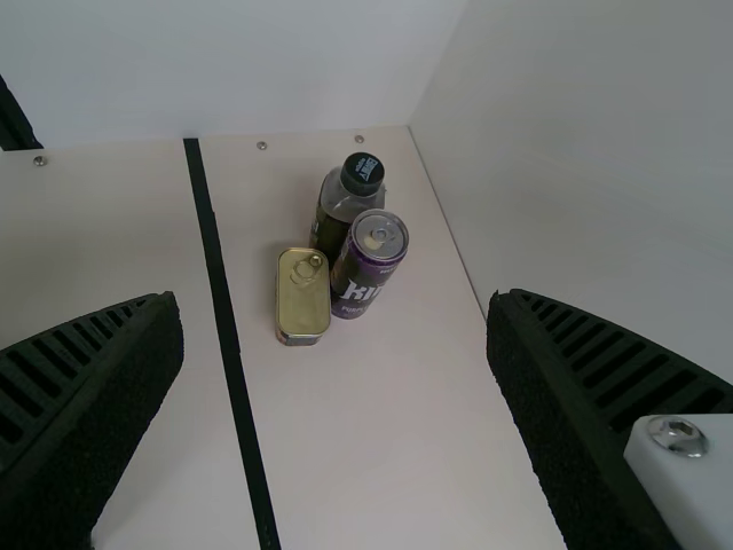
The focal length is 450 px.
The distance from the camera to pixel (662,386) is 7 cm.
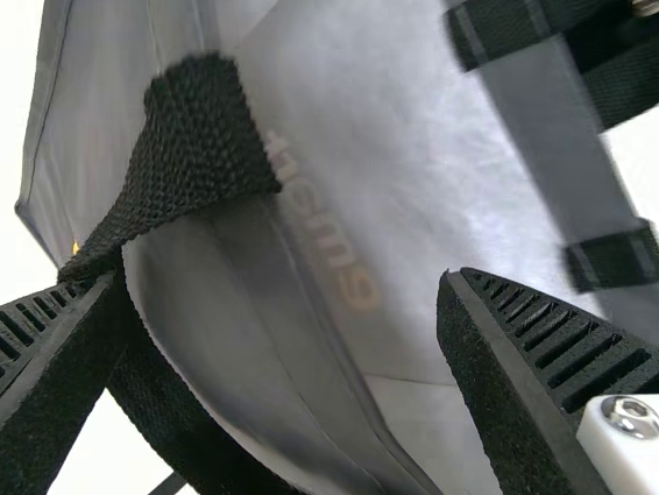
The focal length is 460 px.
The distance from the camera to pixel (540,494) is 7 cm.
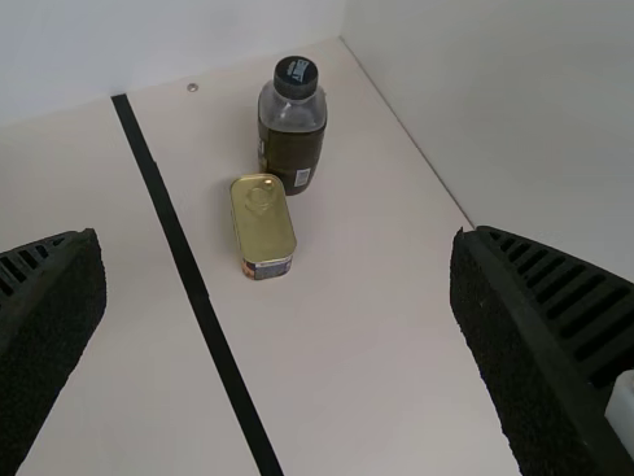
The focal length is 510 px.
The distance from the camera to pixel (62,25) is 51 cm.
